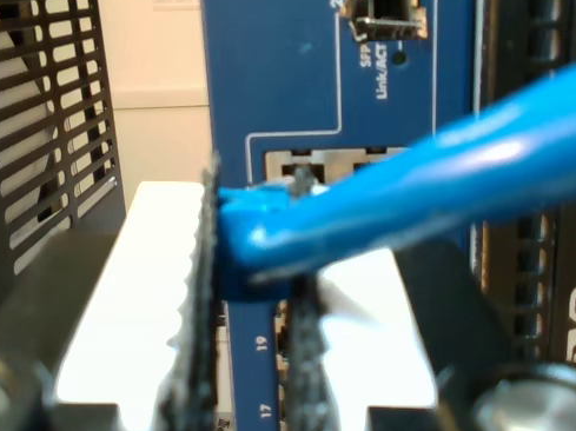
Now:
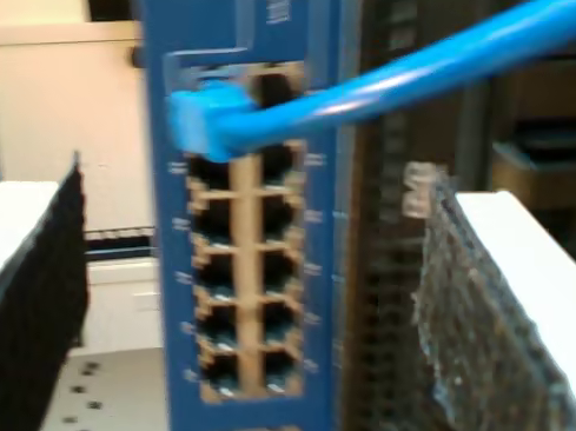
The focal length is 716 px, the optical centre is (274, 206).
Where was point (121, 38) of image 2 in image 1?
hidden
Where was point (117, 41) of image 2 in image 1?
hidden
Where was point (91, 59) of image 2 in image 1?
hidden
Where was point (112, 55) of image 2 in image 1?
hidden
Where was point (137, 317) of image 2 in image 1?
hidden
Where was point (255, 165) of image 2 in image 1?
hidden
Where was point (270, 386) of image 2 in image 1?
out of view
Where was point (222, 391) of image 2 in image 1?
out of view
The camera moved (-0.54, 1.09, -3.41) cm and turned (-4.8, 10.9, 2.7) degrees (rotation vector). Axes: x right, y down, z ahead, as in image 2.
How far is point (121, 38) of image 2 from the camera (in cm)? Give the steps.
In image 1: hidden, so can't triangulate
Depth ≈ 228.8 cm
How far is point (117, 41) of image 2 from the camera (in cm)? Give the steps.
In image 1: hidden, so can't triangulate
Depth ≈ 228.7 cm
